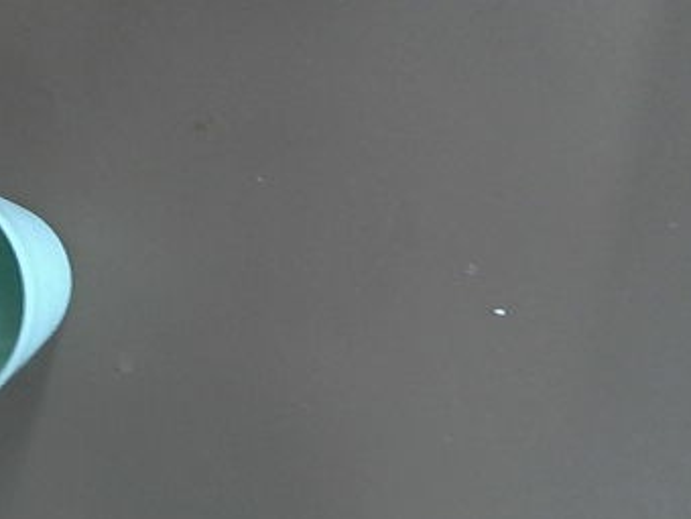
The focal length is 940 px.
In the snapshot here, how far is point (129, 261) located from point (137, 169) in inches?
1.34

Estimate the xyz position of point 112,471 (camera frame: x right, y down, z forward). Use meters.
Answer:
(-0.086, 0.078, 0.348)

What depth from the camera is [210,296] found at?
347mm

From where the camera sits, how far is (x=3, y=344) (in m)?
0.35

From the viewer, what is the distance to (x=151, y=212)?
0.34 m

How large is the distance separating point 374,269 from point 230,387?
69mm

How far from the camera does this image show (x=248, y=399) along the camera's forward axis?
34.8 cm

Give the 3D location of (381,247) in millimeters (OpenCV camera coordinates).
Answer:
(13, -5, 347)

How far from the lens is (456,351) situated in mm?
348

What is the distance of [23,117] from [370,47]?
13.1cm

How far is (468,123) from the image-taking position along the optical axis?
0.35 meters

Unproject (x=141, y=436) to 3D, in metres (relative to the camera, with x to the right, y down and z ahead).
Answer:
(-0.076, 0.065, 0.348)

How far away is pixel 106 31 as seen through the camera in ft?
1.12

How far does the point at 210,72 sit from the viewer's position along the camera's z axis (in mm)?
344

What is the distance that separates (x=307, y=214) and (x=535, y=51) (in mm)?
103

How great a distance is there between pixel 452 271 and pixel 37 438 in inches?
6.51

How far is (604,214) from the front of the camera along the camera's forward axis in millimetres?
348

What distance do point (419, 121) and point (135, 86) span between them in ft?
0.35
